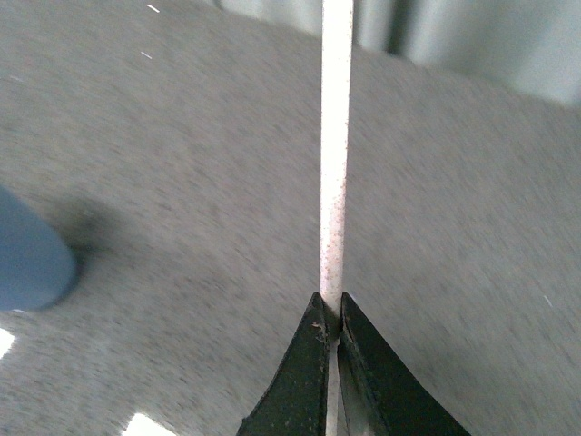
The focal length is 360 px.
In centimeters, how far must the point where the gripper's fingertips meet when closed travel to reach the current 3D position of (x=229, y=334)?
19.0

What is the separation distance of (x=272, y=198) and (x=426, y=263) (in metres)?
0.143

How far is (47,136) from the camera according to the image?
396 millimetres

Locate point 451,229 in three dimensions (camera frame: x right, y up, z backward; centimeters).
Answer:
(13.5, -0.6, -30.3)

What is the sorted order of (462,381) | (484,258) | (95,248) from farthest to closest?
(95,248) → (484,258) → (462,381)

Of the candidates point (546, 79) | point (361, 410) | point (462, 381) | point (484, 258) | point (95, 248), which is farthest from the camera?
point (546, 79)

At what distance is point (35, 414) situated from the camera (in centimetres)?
25.4

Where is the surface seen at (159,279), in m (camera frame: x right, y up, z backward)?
(-0.109, -0.047, -0.298)

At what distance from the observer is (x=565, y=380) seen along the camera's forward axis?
0.790ft

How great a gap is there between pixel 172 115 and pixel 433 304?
0.324 meters

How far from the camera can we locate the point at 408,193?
1.064ft

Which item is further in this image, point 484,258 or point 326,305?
point 484,258

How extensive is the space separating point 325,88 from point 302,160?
277 millimetres

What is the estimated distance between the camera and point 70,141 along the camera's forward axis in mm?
389

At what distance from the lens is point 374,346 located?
7.7 cm

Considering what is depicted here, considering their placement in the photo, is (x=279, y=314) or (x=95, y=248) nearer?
(x=279, y=314)

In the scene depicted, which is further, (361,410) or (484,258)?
(484,258)

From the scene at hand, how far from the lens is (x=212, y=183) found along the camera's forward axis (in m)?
0.346

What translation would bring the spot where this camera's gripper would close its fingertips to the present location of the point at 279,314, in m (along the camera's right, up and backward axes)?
(-0.017, -0.048, -0.176)

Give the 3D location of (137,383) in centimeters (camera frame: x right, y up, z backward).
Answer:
(-11.1, -11.6, -25.8)

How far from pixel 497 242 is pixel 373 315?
0.401 feet

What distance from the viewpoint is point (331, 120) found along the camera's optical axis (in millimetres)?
78

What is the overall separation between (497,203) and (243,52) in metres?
0.334

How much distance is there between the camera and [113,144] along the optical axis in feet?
1.250

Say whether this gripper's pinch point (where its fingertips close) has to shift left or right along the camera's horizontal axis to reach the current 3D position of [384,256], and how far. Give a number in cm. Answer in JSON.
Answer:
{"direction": "right", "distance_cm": 6.8}

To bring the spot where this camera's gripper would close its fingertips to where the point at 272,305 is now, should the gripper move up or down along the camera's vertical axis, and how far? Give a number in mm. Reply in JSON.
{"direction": "down", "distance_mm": 42}

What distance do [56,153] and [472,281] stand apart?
0.420 meters
